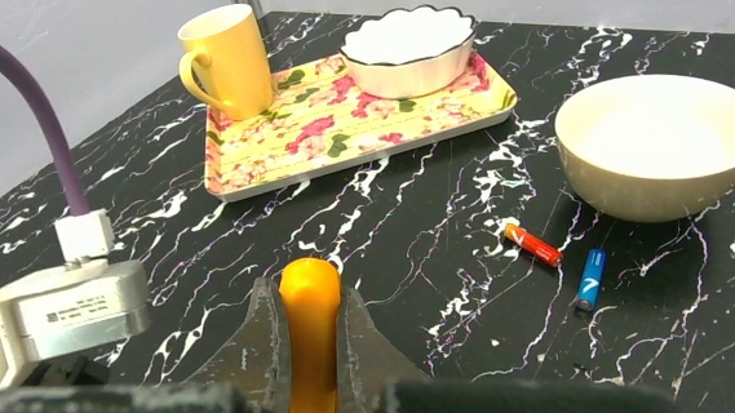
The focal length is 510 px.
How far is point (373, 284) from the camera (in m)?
0.357
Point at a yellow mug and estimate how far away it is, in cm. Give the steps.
Location: (222, 43)
Edge pixels: (210, 12), (236, 119)
Apparent size = √((236 - 210)² + (119 - 12)²) = 110 px
Physical size ≈ 11.3 cm
Distance = focal length × physical size / apparent size = 510 × 11.3 / 110 = 52.4 cm
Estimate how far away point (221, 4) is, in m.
0.780
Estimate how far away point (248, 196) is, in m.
0.462
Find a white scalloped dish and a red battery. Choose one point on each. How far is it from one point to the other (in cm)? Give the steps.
White scalloped dish: at (389, 43), depth ≈ 55.4 cm
Red battery: at (547, 253), depth ≈ 32.8 cm
Offset in the image plane ≈ 23.6 cm
Depth offset = 55.4 - 32.8 = 22.6 cm
Total distance = √(offset in the image plane² + depth offset²) = √(23.6² + 22.6²) = 32.7 cm
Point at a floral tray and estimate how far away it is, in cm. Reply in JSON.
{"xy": [323, 127], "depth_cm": 51.3}
